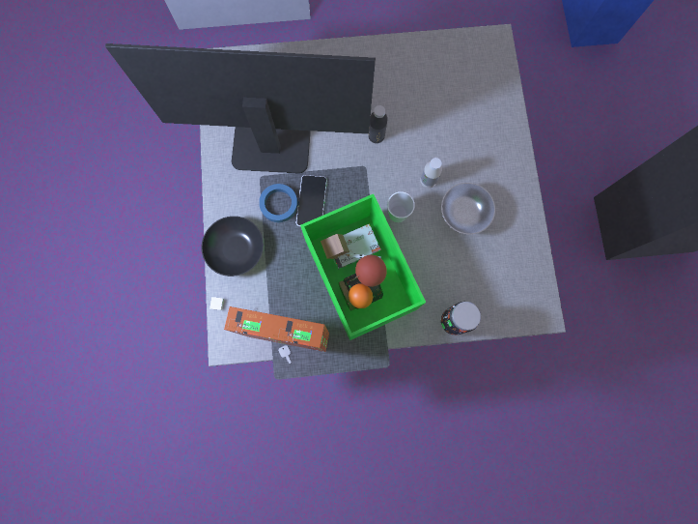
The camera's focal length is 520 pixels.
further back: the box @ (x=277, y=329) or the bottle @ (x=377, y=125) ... the bottle
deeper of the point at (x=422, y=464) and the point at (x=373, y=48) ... the point at (x=422, y=464)
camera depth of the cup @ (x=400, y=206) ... 1.48 m
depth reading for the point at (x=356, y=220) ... 1.46 m
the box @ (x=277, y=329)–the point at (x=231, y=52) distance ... 0.58 m
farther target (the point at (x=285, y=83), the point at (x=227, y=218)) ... the point at (x=227, y=218)
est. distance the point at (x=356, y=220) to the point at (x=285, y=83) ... 0.44 m
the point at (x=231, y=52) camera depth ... 1.07 m
